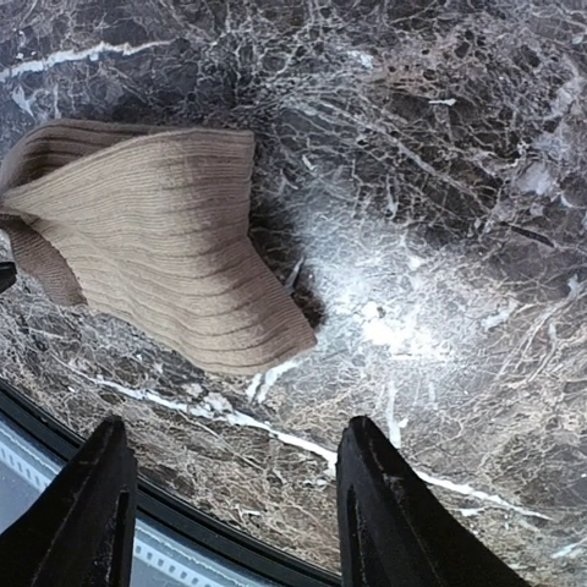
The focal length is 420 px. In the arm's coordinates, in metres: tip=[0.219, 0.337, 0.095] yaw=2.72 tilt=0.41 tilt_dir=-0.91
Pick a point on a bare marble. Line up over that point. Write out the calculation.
Bare marble: at (445, 176)
Going straight down, the gripper lands at: (323, 289)
Offset right in the picture ~ 0.039 m
Offset up in the picture ~ 0.046 m
Picture right, in the arm's axes = (cos(yaw), sin(yaw)) = (cos(2.72), sin(2.72)) = (-0.912, 0.409)
Picture up, in the arm's axes = (-sin(yaw), cos(yaw)) = (-0.409, -0.912)
Move = offset right * picture right + offset up * picture up = 0.039 * (-0.912, 0.409) + 0.046 * (-0.409, -0.912) = (-0.054, -0.026) m
Target = tip + move = (0.219, 0.337) + (-0.054, -0.026) = (0.165, 0.311) m
Length of the move = sqrt((-0.054)**2 + (-0.026)**2) = 0.060 m
Already lined up (within 0.02 m)? 0.060 >= 0.02, so no
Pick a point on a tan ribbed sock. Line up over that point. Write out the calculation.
Tan ribbed sock: at (125, 217)
Going straight down, the gripper lands at: (323, 289)
Offset right in the picture ~ -0.055 m
Offset up in the picture ~ 0.031 m
Picture right, in the arm's axes = (cos(yaw), sin(yaw)) = (cos(2.72), sin(2.72)) = (-0.912, 0.409)
Picture up, in the arm's axes = (-sin(yaw), cos(yaw)) = (-0.409, -0.912)
Move = offset right * picture right + offset up * picture up = -0.055 * (-0.912, 0.409) + 0.031 * (-0.409, -0.912) = (0.037, -0.051) m
Target = tip + move = (0.219, 0.337) + (0.037, -0.051) = (0.256, 0.286) m
Length of the move = sqrt(0.037**2 + (-0.051)**2) = 0.063 m
Already lined up (within 0.02 m)? 0.063 >= 0.02, so no
